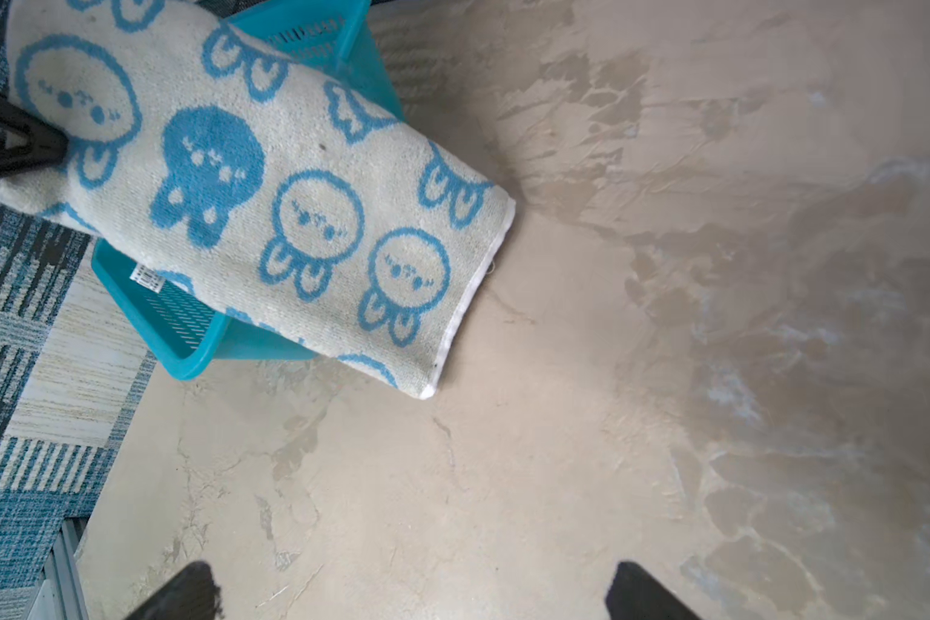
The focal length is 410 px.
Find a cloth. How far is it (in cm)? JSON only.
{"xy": [239, 172], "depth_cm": 21.8}
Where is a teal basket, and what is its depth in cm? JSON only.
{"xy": [316, 31], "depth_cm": 30.2}
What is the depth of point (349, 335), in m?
0.245
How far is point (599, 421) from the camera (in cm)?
20.3
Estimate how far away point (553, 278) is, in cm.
23.8
